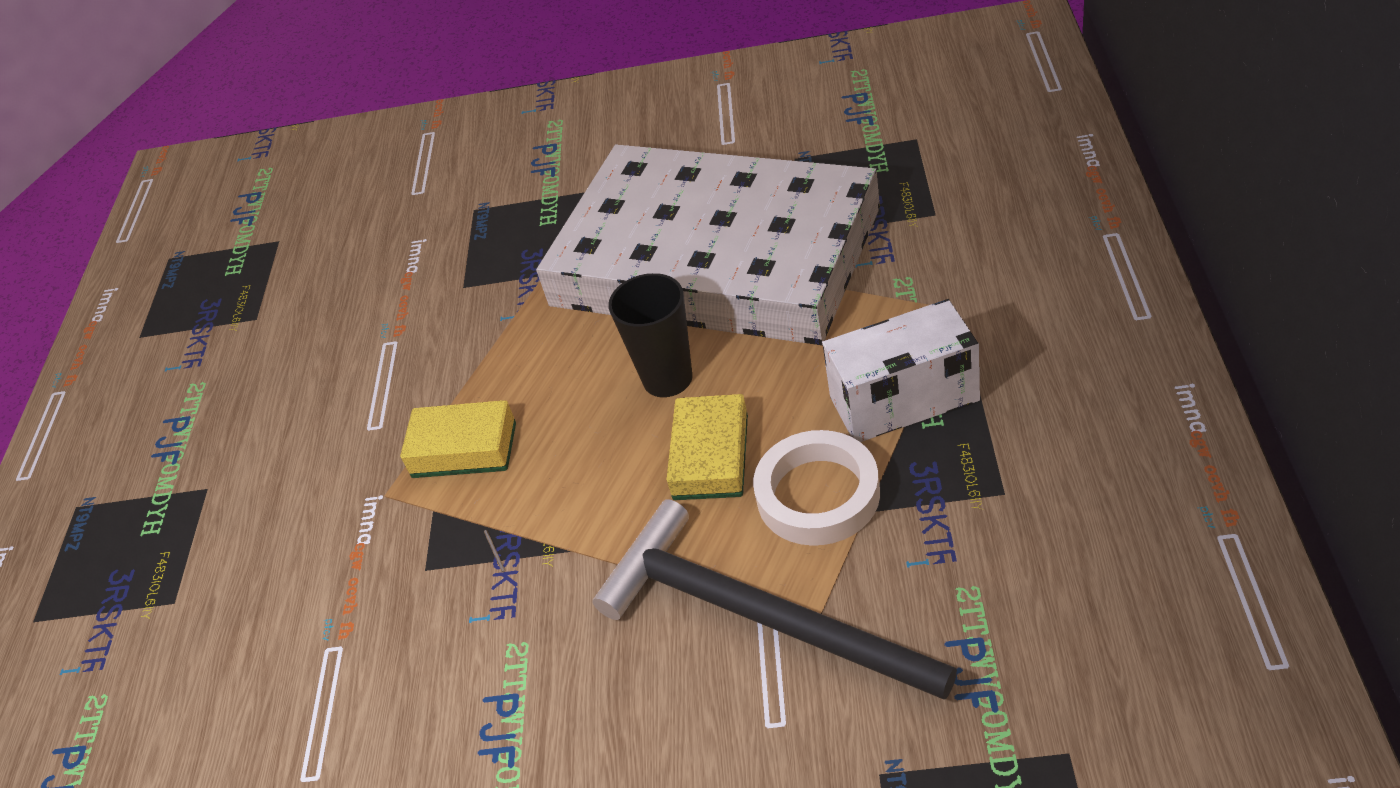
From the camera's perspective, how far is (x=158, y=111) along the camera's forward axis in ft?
11.027

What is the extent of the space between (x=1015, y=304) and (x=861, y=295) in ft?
0.483

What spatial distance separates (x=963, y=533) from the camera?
3.504 feet

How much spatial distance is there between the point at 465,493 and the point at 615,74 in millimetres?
660

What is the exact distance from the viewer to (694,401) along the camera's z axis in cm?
117.6

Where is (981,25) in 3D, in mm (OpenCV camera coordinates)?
(336, -440, 1554)

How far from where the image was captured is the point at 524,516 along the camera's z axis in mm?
1158

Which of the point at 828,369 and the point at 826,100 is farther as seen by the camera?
the point at 826,100

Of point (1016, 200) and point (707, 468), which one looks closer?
point (707, 468)

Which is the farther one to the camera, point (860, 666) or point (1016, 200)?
point (1016, 200)

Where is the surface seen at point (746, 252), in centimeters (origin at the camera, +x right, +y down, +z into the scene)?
(4.5, -13.8, 126.7)

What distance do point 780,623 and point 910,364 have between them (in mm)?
250

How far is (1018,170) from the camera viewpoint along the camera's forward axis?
4.475 feet

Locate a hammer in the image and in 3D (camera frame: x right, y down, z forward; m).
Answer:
[759,606], at (0.047, 0.167, 1.023)

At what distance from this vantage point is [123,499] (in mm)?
1261

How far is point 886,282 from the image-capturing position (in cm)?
128.4

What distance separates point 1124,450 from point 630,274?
1.607 ft

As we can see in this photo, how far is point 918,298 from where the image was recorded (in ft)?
4.137
